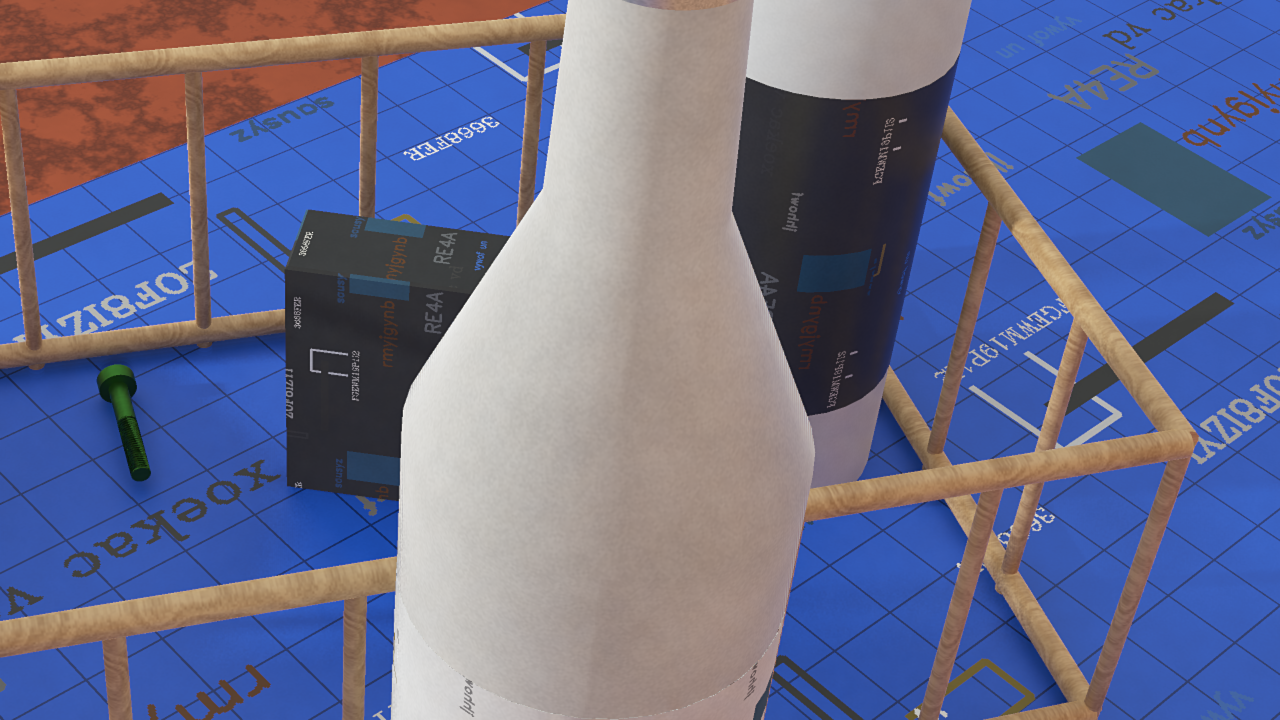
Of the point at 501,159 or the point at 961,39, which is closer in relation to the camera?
the point at 961,39

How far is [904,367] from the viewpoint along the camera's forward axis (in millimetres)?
711

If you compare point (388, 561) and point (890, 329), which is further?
point (890, 329)

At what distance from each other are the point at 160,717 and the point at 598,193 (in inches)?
11.15

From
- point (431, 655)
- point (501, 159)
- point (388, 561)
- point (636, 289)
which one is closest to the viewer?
point (636, 289)

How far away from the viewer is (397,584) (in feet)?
1.345

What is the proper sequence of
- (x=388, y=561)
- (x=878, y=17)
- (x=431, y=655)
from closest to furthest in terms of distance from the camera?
(x=431, y=655) < (x=388, y=561) < (x=878, y=17)

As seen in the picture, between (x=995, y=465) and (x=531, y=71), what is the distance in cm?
21.8

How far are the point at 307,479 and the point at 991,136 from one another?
0.323 meters

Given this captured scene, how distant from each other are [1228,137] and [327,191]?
13.83 inches

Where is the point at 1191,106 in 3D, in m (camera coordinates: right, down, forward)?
(0.219, -0.101, 0.855)

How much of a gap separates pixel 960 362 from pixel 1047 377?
8.2 centimetres

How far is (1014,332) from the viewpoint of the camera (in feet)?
2.401

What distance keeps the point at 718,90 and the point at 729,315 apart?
44 millimetres

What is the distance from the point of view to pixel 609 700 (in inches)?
15.17

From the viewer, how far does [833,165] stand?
568 millimetres

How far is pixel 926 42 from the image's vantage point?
1.813 feet

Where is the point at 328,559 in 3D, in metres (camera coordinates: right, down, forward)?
(-0.090, 0.057, 0.619)

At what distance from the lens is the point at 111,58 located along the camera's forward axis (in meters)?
0.608

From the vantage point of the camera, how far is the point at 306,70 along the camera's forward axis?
2.456 m

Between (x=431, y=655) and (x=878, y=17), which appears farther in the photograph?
(x=878, y=17)

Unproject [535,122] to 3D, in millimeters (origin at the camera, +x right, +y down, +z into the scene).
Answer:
(-33, -74, 669)

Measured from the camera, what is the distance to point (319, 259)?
23.23 inches
